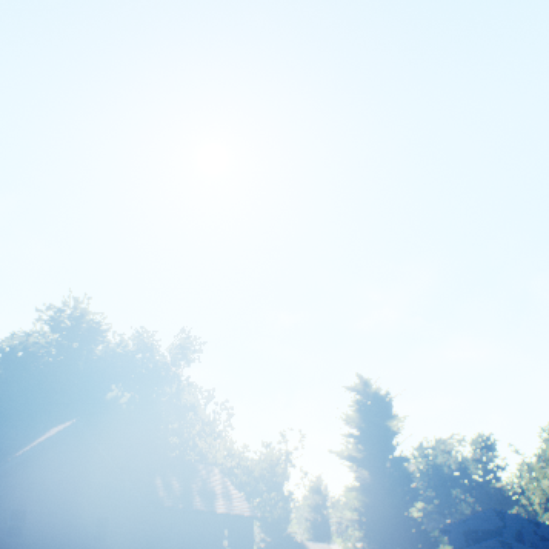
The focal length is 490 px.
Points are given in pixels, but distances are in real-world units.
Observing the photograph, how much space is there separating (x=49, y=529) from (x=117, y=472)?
5.01 meters

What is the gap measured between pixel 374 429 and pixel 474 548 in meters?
22.6

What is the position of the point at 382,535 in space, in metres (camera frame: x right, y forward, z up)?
(6.68, 30.07, -16.75)

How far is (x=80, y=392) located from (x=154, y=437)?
9620mm

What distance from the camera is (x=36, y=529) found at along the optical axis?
74.9ft

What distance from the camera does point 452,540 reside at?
54469 millimetres

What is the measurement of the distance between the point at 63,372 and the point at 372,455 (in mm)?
29240

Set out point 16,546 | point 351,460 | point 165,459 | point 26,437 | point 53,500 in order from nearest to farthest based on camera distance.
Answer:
1. point 16,546
2. point 53,500
3. point 26,437
4. point 351,460
5. point 165,459

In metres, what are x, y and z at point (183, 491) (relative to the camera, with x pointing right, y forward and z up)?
(-6.39, 32.18, -15.53)

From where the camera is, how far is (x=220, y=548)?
3108cm

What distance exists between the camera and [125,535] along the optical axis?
2637 centimetres

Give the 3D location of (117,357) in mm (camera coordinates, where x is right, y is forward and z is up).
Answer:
(-16919, 50114, -9337)

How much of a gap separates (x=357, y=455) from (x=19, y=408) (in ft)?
87.7

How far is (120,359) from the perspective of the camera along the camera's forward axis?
4987cm

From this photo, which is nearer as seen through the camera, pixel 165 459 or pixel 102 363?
pixel 165 459

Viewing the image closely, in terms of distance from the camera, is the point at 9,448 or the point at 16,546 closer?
the point at 16,546

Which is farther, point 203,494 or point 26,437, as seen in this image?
point 203,494

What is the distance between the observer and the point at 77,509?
24915 millimetres

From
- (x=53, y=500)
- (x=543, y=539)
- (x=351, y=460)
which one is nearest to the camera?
(x=53, y=500)

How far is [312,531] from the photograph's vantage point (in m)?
75.2

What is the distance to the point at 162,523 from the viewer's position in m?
28.5

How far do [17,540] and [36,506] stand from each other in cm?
187

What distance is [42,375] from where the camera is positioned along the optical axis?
41.8m
